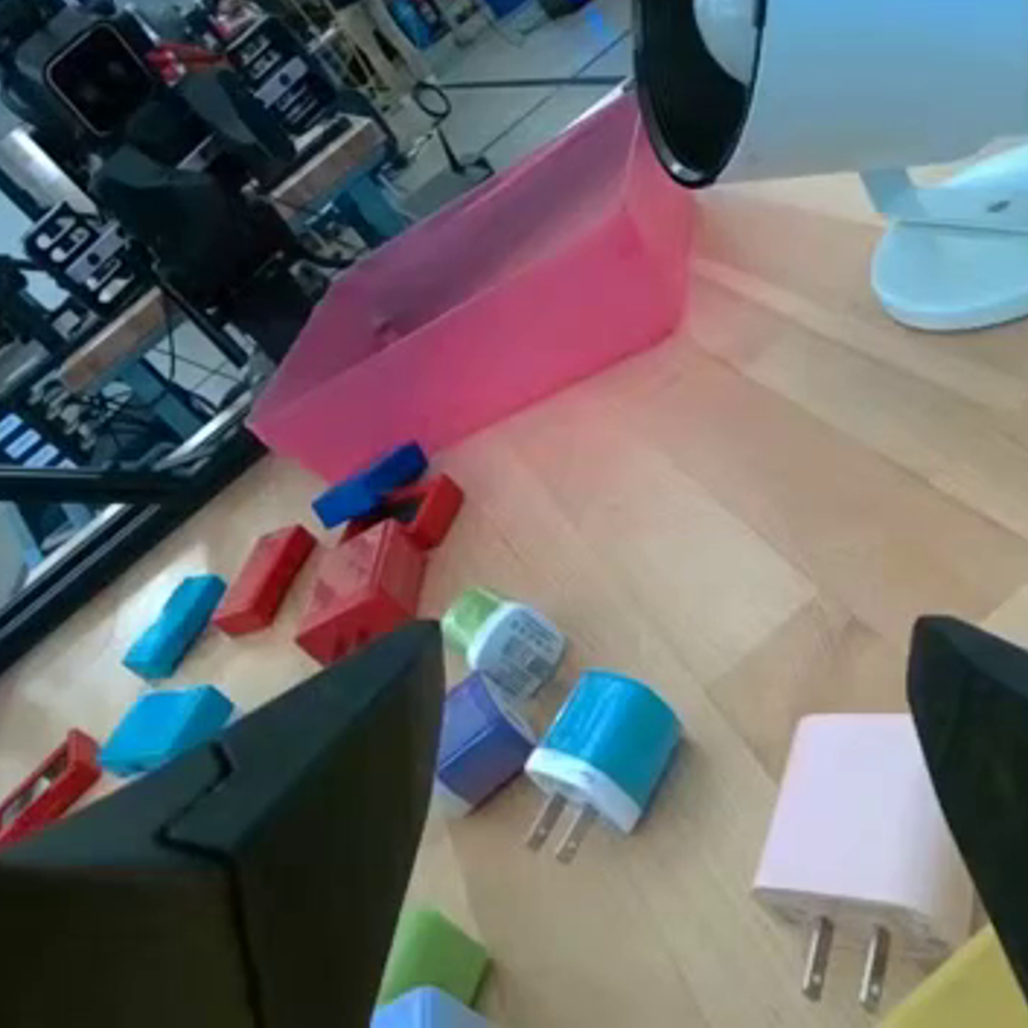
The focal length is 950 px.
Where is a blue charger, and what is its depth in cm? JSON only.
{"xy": [598, 761], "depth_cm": 25.1}
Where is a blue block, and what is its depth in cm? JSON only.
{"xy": [158, 647], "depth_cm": 50.9}
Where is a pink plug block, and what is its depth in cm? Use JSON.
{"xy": [857, 866], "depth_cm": 18.9}
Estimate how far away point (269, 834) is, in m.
0.063
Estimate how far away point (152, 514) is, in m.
0.692
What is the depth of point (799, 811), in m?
0.207
